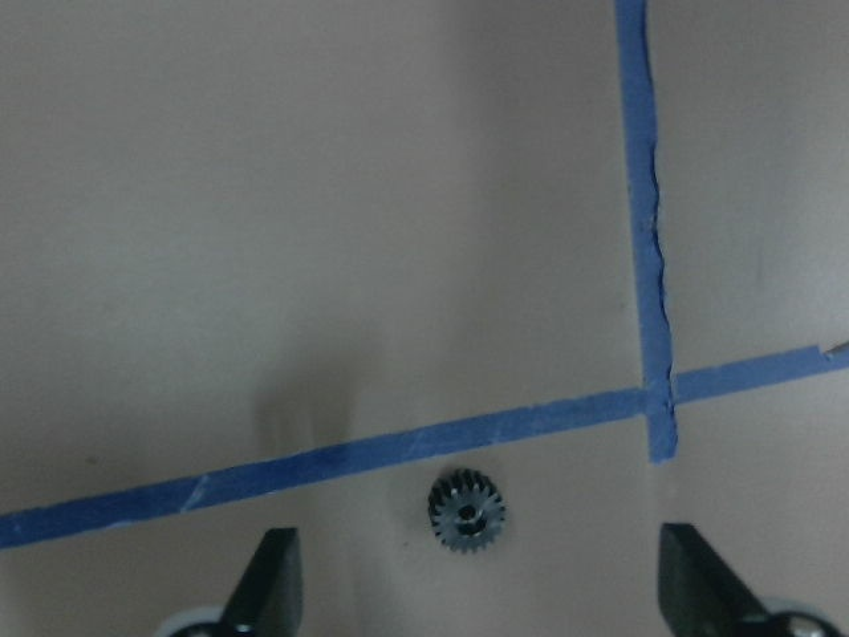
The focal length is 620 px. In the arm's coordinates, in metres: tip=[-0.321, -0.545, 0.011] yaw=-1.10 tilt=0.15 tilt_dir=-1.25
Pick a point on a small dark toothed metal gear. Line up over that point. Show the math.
Small dark toothed metal gear: at (467, 507)
Where the gripper would land: (460, 507)
Error right in the picture ≈ 0.003 m
Error up in the picture ≈ -0.001 m
Picture right, in the arm's axes = (cos(yaw), sin(yaw)) = (cos(-1.10), sin(-1.10)) = (0.454, -0.891)
Picture up, in the arm's axes = (-sin(yaw), cos(yaw)) = (0.891, 0.454)
Move = error right × picture right + error up × picture up = 0.003 × (0.454, -0.891) + (-0.001) × (0.891, 0.454) = (0.000, -0.003) m
Goal = tip + move = (-0.321, -0.545) + (0.000, -0.003) = (-0.321, -0.548) m
Distance to move = √(0.000² + (-0.003)²) = 0.003 m
Lined up to begin with (within 0.02 m)? 0.003 < 0.02, so yes
